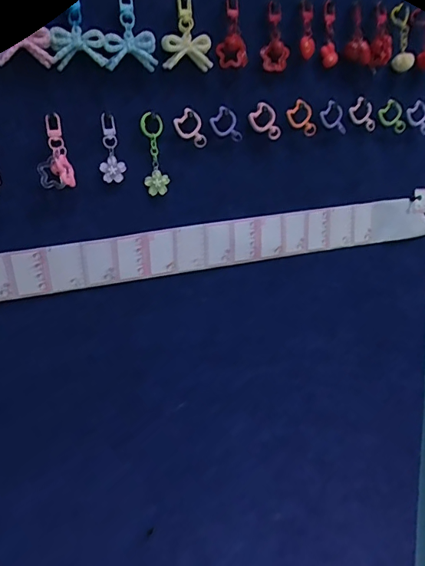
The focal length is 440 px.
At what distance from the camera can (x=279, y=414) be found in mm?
569

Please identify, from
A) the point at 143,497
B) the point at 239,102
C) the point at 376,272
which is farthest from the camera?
the point at 376,272

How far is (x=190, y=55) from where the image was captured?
1.390ft

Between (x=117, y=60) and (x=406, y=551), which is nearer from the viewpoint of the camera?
(x=117, y=60)

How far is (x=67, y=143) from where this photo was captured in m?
0.403

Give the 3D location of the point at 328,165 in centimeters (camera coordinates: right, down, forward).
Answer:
(13.5, -13.7, 51.2)

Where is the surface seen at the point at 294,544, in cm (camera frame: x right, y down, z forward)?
(11.6, 37.1, 62.5)

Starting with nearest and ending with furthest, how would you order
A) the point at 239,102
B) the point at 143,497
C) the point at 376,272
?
1. the point at 239,102
2. the point at 143,497
3. the point at 376,272

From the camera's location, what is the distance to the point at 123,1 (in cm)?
38.8

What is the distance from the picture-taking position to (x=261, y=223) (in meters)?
0.491

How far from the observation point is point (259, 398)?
0.552 m

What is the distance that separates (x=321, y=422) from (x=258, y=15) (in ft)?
1.612

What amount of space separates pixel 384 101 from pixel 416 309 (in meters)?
0.278

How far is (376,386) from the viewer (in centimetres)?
60.2

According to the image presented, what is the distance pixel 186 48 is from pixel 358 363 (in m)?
0.430

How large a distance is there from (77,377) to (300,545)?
1.374 ft

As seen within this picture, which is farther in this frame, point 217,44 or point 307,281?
point 307,281

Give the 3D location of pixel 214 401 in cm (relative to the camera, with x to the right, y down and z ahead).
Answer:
(0.2, 14.3, 53.2)

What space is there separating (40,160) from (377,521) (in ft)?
2.267

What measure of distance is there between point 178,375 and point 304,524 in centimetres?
31.5

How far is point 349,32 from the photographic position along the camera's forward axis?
18.69 inches

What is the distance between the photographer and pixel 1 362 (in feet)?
1.414
